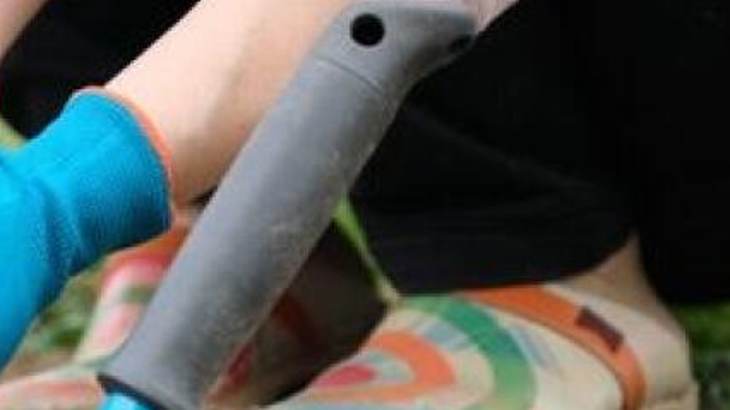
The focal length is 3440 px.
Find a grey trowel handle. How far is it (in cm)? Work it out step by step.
Position in the image: (281, 199)
Opposite edges: (141, 398), (418, 4)
Apparent size = √((418 − 141)² + (398 − 4)²) = 482 px
True size ≈ 15.2 cm
Depth = focal length × true size / apparent size = 3440 × 15.2 / 482 = 108.5 cm
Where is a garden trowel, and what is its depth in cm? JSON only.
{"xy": [184, 355], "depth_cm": 106.7}
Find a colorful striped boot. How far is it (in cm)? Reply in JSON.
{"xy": [494, 391], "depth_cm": 130.4}
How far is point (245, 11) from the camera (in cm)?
115.3
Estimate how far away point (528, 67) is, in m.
1.34
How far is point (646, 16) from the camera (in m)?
1.32
